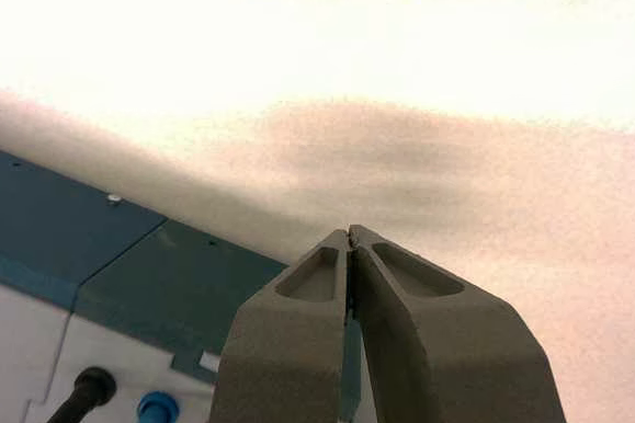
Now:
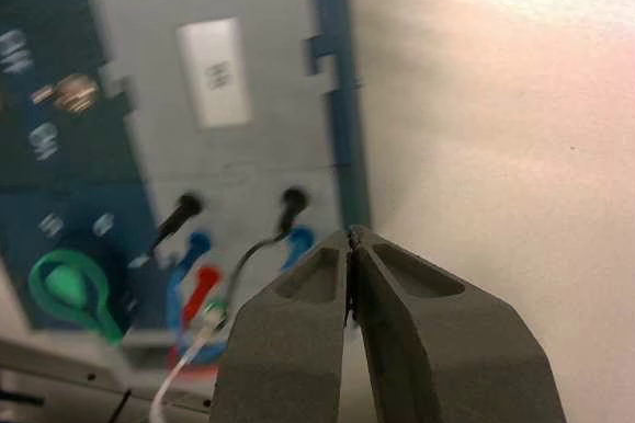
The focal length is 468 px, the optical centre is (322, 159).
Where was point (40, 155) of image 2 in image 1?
out of view
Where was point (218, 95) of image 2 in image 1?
out of view
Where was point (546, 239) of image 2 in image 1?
out of view
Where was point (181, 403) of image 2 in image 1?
out of view
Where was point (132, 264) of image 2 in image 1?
out of view
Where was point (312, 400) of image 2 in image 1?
on the gripper
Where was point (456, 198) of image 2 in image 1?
out of view
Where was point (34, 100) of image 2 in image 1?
out of view
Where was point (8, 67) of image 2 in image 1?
out of view
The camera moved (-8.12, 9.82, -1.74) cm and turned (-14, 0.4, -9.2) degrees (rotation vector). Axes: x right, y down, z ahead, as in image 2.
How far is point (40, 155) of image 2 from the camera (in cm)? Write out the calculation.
Same point in image 1: out of view, so can't triangulate
Depth by eye: about 24.7 cm
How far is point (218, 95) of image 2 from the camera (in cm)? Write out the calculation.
Same point in image 1: out of view, so can't triangulate
Depth by eye: about 22.3 cm
